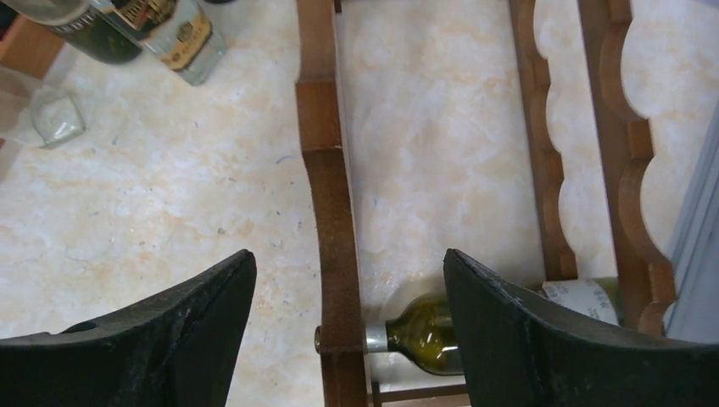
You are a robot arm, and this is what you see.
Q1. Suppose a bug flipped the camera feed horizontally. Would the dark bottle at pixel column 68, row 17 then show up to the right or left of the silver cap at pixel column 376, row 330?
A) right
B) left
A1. A

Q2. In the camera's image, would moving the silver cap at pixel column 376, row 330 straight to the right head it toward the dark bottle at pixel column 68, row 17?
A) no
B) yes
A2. A

